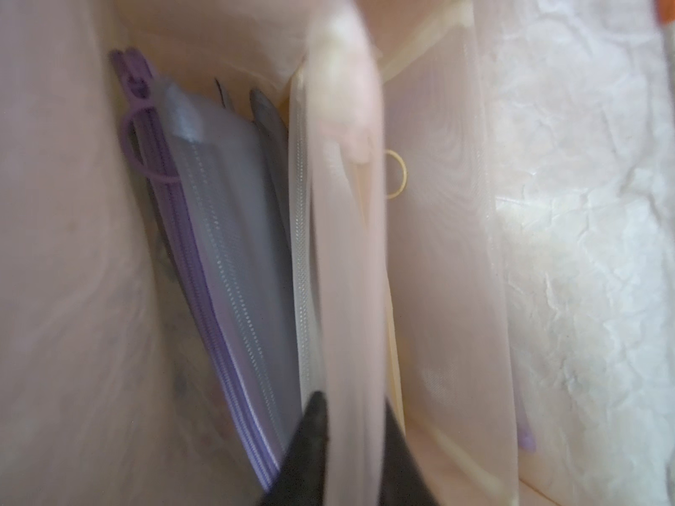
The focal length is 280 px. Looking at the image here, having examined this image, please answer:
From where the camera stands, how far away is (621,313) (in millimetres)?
128

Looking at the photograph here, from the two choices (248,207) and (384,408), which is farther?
(248,207)

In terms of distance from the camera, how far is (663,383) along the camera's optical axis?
119mm

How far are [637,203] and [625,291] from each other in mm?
38

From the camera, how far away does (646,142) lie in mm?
115

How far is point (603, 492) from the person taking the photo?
0.14 m

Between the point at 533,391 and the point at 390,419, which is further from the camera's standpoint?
the point at 533,391

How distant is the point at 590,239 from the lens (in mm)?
137

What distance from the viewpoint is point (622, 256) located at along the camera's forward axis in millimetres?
128

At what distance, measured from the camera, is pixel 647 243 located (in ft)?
0.40

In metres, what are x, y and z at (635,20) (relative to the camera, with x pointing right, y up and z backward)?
(0.101, 0.073, -0.092)

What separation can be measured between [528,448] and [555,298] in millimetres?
88

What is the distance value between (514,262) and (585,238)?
3.6cm

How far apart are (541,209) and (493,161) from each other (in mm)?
37

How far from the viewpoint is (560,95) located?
11.6 cm

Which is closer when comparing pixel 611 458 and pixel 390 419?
pixel 390 419

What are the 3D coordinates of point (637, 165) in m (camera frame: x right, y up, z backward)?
(0.132, 0.036, -0.120)
